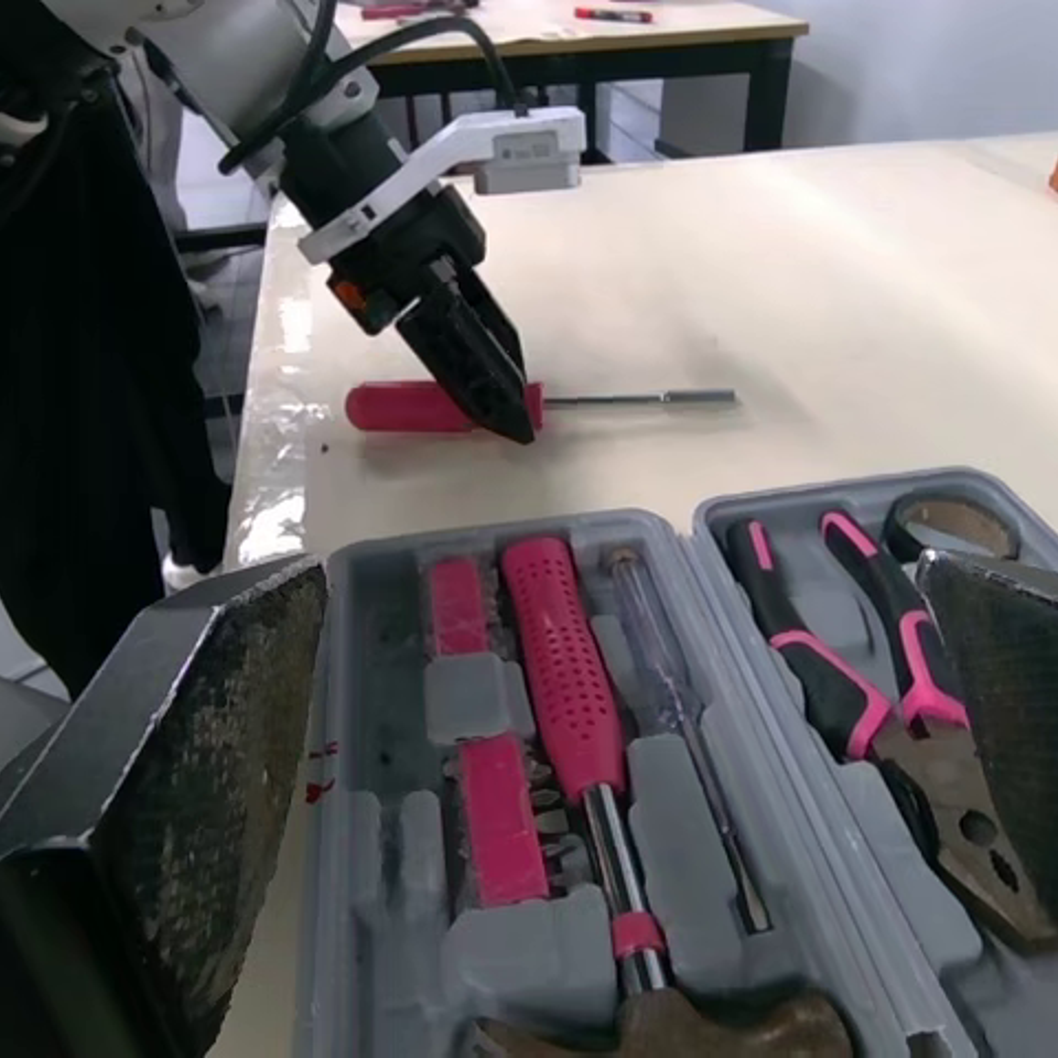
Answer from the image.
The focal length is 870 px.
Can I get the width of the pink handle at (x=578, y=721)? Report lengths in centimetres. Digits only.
2.2

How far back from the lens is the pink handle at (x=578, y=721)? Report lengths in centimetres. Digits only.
23.5

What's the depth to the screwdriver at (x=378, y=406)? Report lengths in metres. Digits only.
0.381

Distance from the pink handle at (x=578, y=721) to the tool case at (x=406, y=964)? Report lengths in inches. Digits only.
2.9

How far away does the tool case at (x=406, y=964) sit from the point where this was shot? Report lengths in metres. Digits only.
0.193

